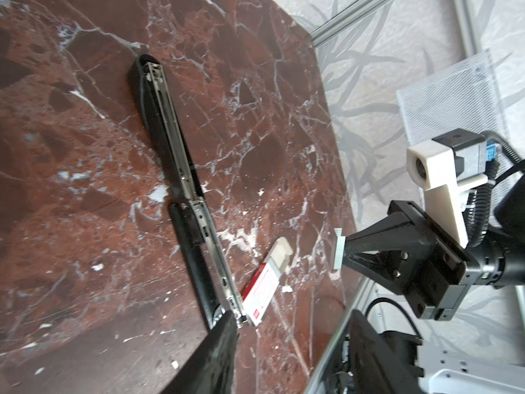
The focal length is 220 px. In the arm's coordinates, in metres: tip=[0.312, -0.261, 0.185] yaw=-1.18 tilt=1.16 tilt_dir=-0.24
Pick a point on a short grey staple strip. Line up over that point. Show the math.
Short grey staple strip: at (338, 250)
Spot straight below the gripper: (124, 307)
Error right in the picture ≈ 0.111 m
Error up in the picture ≈ 0.044 m
Picture right, in the arm's axes = (cos(yaw), sin(yaw)) = (cos(-1.18), sin(-1.18)) = (0.381, -0.925)
Picture up, in the arm's axes = (-sin(yaw), cos(yaw)) = (0.925, 0.381)
Move = error right × picture right + error up × picture up = 0.111 × (0.381, -0.925) + 0.044 × (0.925, 0.381) = (0.083, -0.086) m
New position = tip + move = (0.312, -0.261) + (0.083, -0.086) = (0.395, -0.347) m
Length of the move = √(0.083² + (-0.086)²) = 0.120 m
Lined up before the move (within 0.02 m)? 0.120 ≥ 0.02, so no
